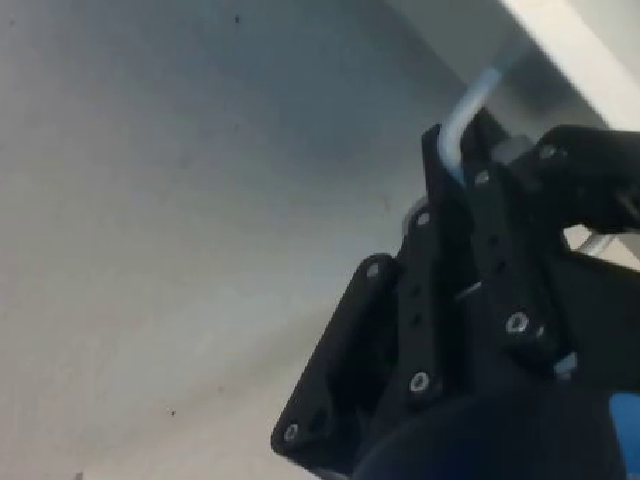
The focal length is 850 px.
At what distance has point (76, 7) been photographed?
0.470 metres

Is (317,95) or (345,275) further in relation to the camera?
(345,275)

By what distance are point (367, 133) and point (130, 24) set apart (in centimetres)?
15.1

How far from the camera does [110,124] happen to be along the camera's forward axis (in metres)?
0.491

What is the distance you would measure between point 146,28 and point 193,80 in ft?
0.121

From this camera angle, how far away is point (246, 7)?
491mm

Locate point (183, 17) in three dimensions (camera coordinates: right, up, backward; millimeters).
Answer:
(-75, 123, -484)

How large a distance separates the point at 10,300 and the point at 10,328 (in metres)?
0.018

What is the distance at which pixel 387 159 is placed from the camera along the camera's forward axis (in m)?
0.539

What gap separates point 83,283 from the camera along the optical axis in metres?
0.514

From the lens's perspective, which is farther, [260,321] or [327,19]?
[260,321]

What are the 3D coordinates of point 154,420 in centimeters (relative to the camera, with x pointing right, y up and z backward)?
(-10.6, -11.6, -55.2)

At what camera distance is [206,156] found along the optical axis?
51.0cm

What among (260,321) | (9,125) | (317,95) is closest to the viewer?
(9,125)

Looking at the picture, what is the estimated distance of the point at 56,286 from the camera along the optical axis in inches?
20.10

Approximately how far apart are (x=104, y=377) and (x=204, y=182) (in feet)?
0.451

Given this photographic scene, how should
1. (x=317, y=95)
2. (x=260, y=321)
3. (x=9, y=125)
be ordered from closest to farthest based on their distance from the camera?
(x=9, y=125) < (x=317, y=95) < (x=260, y=321)

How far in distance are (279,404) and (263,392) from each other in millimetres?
15

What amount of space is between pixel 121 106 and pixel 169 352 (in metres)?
0.155

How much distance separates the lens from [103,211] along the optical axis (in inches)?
19.85

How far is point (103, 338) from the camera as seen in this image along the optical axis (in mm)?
527

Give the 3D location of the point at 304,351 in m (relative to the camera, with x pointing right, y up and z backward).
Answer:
(-0.010, -0.074, -0.564)

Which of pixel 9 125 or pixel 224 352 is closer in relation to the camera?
pixel 9 125
